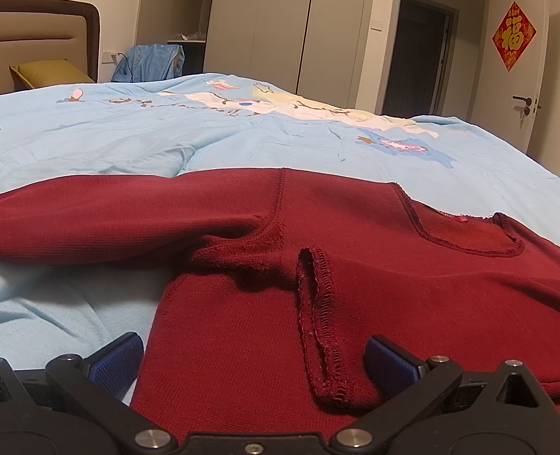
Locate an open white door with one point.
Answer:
(526, 65)

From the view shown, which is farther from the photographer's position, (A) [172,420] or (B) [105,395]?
(A) [172,420]

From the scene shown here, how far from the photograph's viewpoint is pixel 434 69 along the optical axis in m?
3.625

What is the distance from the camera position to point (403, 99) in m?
3.847

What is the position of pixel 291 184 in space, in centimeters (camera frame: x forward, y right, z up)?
(25.9, 0.9, 3.2)

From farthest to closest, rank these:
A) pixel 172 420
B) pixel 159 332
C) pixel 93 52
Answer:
pixel 93 52 → pixel 159 332 → pixel 172 420

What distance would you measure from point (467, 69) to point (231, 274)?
4.135m

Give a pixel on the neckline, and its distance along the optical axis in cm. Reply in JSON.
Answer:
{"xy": [466, 235], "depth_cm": 28.9}

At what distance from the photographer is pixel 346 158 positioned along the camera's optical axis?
1.644 feet

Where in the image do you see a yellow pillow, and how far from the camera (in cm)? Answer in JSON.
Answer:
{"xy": [48, 72], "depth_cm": 122.6}

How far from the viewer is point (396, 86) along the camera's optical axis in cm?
378.3

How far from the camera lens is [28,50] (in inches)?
45.93

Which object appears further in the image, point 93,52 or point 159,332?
point 93,52

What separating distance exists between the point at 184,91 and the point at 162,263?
1.149 metres

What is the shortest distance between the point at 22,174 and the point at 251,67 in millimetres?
2635

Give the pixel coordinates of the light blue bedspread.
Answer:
[113, 138]

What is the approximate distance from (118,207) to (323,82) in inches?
105.55

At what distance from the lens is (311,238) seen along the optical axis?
21.0 centimetres

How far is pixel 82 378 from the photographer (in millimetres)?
75

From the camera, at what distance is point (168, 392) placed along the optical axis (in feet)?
0.340

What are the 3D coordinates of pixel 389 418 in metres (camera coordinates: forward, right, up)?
(0.063, 0.024, -0.040)
